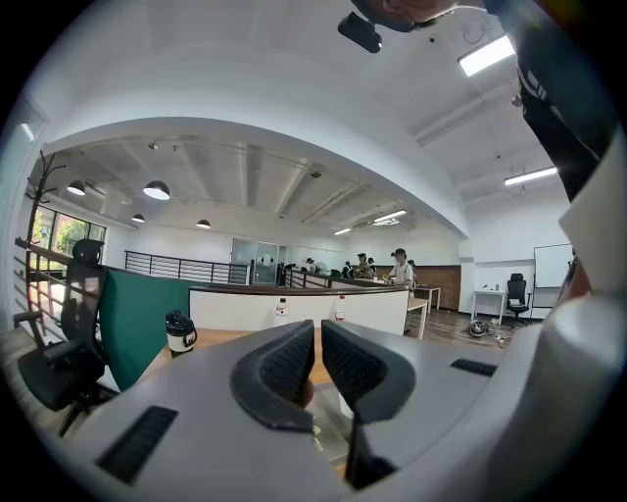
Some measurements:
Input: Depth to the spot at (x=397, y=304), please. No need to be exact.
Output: 1.2 meters
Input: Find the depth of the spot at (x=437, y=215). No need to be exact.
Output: 2.0 meters
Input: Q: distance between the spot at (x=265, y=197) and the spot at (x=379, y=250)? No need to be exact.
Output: 4.6 meters
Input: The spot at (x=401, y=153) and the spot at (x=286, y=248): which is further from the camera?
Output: the spot at (x=286, y=248)
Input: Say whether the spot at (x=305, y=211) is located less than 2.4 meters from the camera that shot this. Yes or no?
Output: no
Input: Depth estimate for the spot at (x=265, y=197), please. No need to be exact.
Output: 5.0 meters
